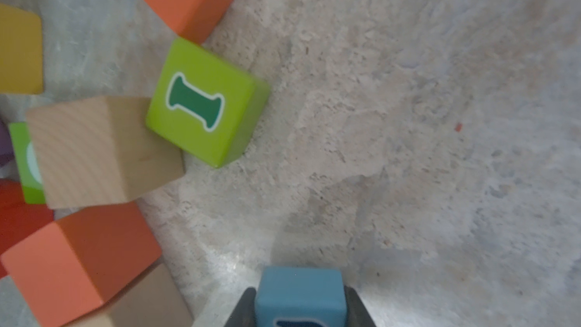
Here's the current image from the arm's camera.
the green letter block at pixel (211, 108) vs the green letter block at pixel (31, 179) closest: the green letter block at pixel (211, 108)
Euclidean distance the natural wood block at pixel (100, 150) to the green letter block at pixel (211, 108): 3.3 cm
